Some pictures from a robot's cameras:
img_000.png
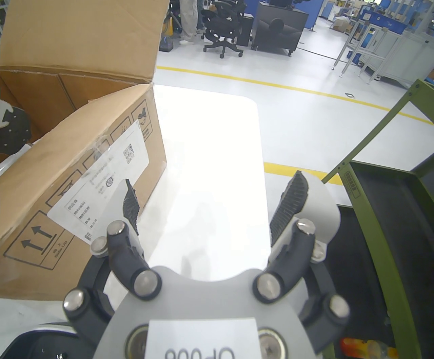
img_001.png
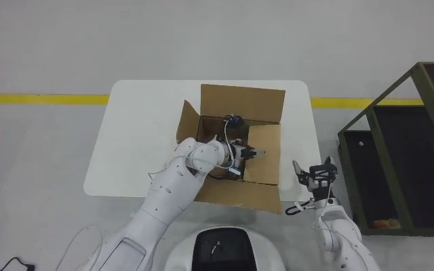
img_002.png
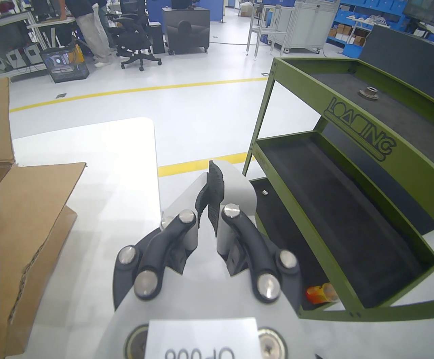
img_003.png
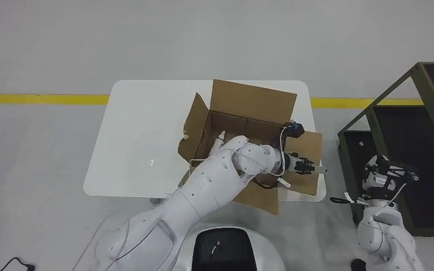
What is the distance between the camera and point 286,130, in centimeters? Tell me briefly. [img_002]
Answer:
I'd say 152.6 centimetres.
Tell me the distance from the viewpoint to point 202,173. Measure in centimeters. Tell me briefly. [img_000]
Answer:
Depth: 32.6 centimetres.
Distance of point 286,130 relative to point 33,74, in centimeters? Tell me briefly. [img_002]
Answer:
Estimated: 388.0 centimetres.
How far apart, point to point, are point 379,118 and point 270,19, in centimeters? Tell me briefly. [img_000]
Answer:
Around 211.0 centimetres, point to point.
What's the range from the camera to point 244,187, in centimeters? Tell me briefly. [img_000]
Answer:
31.1 centimetres, roughly.
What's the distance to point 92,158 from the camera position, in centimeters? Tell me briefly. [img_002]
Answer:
43.9 centimetres, roughly.
